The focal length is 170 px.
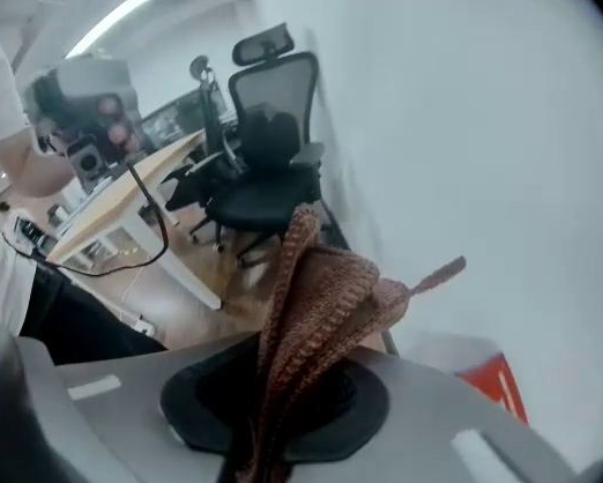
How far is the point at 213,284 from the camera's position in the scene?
2.877ft

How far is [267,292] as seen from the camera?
2.612 ft

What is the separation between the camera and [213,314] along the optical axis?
75.1 cm

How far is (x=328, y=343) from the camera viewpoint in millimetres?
64

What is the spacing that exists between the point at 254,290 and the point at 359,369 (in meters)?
0.82

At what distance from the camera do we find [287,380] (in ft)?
0.20

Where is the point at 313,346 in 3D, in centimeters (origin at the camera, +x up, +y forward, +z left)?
(-4.1, 6.2, -0.5)

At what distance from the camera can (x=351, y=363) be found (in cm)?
6.5

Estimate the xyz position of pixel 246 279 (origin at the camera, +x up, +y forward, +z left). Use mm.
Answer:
(-197, 873, 287)

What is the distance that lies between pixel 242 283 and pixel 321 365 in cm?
87.1

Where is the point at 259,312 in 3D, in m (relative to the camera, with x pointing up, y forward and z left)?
(-0.320, 0.732, 0.187)

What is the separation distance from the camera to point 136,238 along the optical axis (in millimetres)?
430

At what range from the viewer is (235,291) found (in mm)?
827

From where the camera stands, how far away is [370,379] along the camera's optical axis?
2.11 inches
